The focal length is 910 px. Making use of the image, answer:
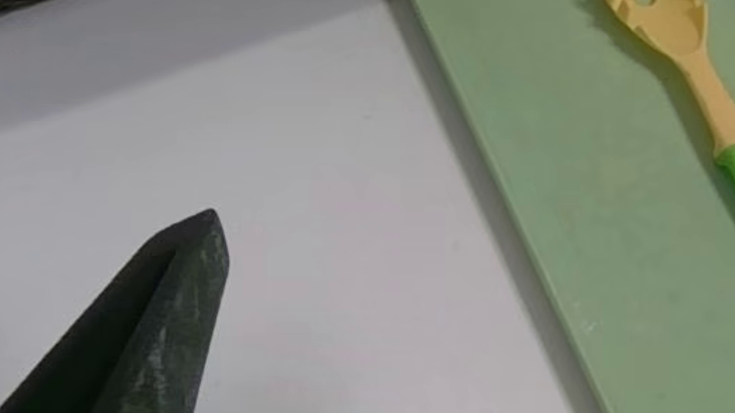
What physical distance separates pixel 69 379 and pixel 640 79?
0.957 feet

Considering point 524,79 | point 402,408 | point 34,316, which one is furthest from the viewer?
point 524,79

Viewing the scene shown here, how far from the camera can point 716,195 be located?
1.057 ft

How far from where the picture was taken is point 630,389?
0.30 metres

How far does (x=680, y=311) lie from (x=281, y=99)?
0.546 ft

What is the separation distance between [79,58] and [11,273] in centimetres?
8.6

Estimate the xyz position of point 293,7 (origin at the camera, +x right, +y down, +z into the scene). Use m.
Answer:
(-0.027, -0.077, 0.367)

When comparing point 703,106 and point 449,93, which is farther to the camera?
point 449,93

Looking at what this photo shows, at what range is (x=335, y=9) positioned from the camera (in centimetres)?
36.5

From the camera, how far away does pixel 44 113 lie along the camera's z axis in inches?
13.97

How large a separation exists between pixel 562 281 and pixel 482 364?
1.62 inches

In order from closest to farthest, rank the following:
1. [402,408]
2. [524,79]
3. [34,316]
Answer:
[402,408], [34,316], [524,79]

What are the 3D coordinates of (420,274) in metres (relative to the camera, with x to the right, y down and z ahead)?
(0.020, 0.024, 0.320)

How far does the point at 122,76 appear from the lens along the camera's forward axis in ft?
1.18

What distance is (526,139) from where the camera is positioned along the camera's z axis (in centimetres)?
33.6

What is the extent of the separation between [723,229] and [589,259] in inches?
2.02

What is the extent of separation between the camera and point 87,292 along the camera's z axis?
1.070 ft

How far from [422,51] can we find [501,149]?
0.05 metres

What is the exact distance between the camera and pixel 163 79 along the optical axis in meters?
0.36

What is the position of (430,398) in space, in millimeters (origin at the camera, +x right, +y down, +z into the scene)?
(22, 65, 303)

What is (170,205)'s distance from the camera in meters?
0.34
